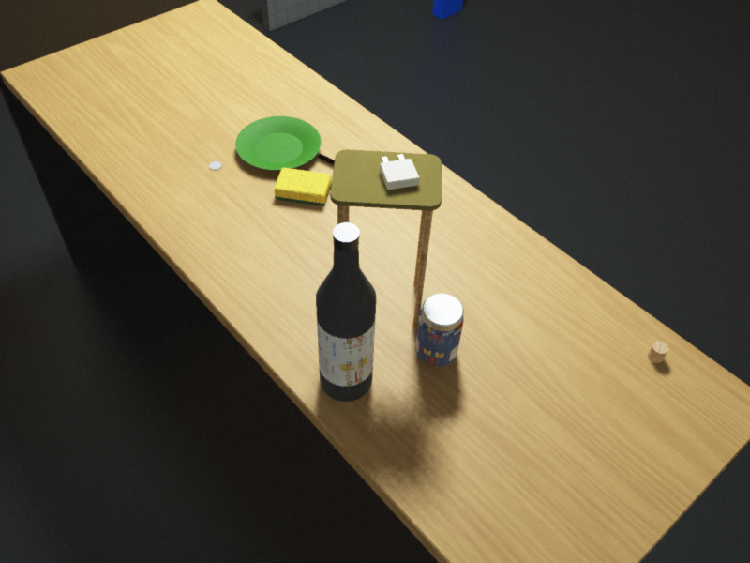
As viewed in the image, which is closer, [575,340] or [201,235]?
[575,340]

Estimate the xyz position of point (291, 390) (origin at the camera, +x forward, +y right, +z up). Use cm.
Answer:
(103.3, -12.0, -15.6)

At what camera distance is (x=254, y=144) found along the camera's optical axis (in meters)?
1.379

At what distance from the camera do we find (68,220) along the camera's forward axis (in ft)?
6.094

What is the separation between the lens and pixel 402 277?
1.178 m

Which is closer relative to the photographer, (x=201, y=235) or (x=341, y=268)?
(x=341, y=268)

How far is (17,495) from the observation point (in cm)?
155.7

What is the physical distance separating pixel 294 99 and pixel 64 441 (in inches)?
36.48

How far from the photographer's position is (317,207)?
1.278m

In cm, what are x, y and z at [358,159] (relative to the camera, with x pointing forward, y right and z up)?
(96.1, -2.2, 16.1)

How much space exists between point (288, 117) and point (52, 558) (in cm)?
101.1

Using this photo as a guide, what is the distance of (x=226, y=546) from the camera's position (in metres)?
1.500

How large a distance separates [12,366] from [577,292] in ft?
4.485

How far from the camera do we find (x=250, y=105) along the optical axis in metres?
1.467

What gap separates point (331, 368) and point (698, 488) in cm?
50.9

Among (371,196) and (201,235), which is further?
(201,235)

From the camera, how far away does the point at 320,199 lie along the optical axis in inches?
49.92
